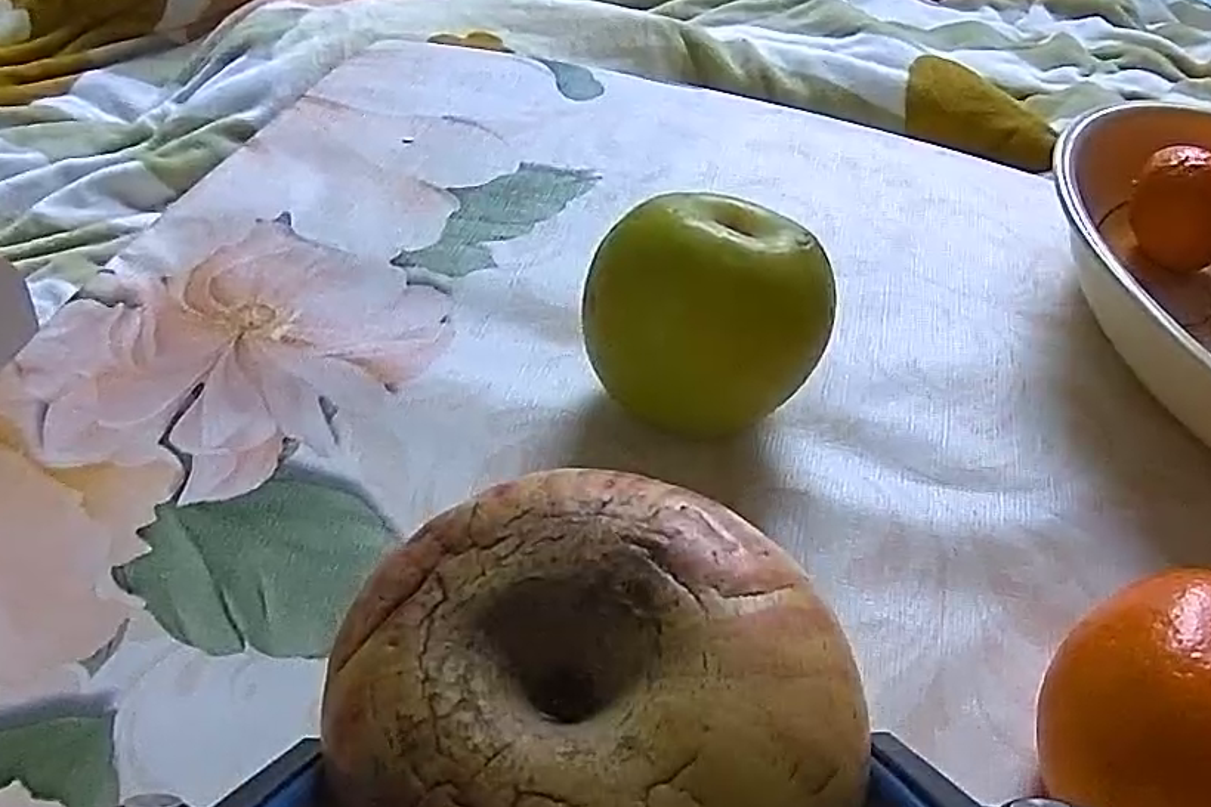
Input: Turn the image a quarter turn counterclockwise. Which of the green apple at (x=709, y=299) or the big brownish apple at (x=593, y=726) would then be further right?
Output: The big brownish apple.
Input: Does a band rising from the image's bottom edge touch the green apple at (x=709, y=299) before it touches the big brownish apple at (x=593, y=726)?
Output: No.
